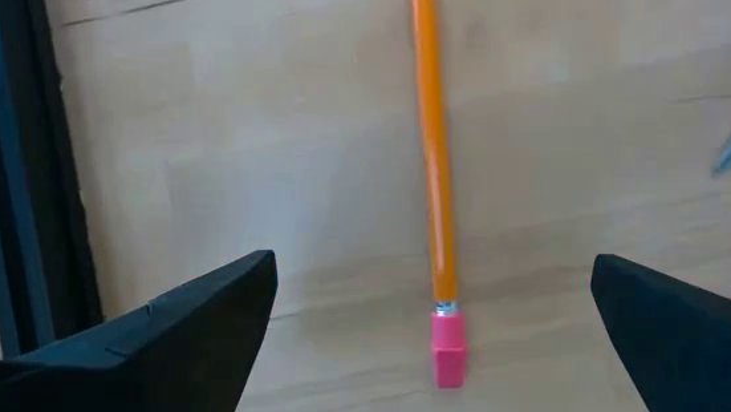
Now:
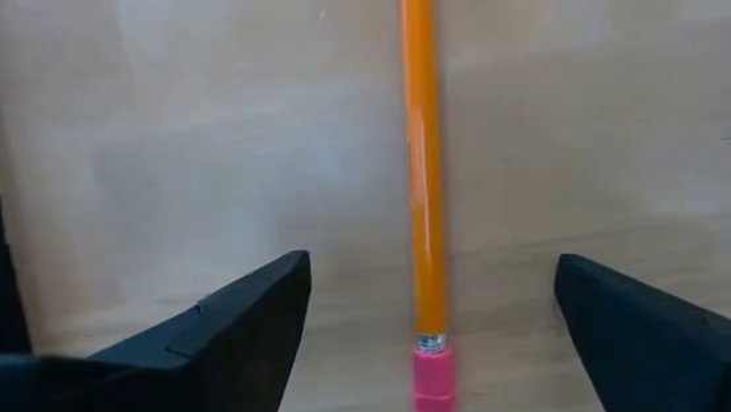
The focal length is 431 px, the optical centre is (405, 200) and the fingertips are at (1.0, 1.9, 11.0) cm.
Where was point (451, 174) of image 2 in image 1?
[457, 179]
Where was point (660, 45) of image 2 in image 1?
[606, 83]
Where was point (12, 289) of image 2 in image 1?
[92, 284]
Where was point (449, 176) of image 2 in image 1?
[455, 181]
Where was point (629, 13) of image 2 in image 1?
[583, 61]
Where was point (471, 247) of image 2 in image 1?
[476, 233]
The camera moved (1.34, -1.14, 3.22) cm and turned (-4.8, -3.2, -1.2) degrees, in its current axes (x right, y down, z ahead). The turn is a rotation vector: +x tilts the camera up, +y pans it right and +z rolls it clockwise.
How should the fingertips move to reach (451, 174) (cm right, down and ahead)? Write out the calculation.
Same point in image 1: (457, 179)
Lens distortion: small
Corrected for the turn = (457, 179) rotated by (4.8, 3.2, 1.2) degrees = (483, 144)
Disparity in x = 483 - 451 = 32 px
Pixels from centre = 483 - 405 = 78 px
Depth = (focal length × move right - pixels from centre × move ahead) / disparity = (431 × 1.34 - 78 × 3.22) / 32 = (577.54 - 251.16) / 32 = 326.38 / 32 = 10.2 cm
Right of the camera = (x - centre x) × depth / focal length = (451 - 405) × 10.2 / 431 = 1.1 cm
Down from the camera = (y - centre y) × depth / focal length = (174 - 200) × 10.2 / 431 = -0.6 cm
From the fingertips = (right, down, depth) - fingertips = (1.1, -0.6, 10.2) - (1.0, 1.9, 11.0) = (0.1, -2.5, -0.8) cm
Is that point where the fingertips would close? no
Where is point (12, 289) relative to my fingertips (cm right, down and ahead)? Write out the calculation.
Same point in image 1: (92, 284)
Lens distortion: small
Corrected for the turn = (92, 284) rotated by (4.8, 3.2, 1.2) degrees = (130, 239)
Disparity in x = 130 - 12 = 118 px
Pixels from centre = 130 - 405 = -275 px
Depth = (focal length × move right - pixels from centre × move ahead) / disparity = (431 × 1.34 - (-275) × 3.22) / 118 = (577.54 - (-885.5)) / 118 = 1463.04 / 118 = 12.4 cm
Right of the camera ≈ -11.5 cm
Down from the camera ≈ 2.6 cm
From the fingertips = (right, down, depth) - fingertips = (-11.5, 2.6, 12.4) - (1.0, 1.9, 11.0) = (-12.5, 0.7, 1.4) cm
Is that point where the fingertips would close? no
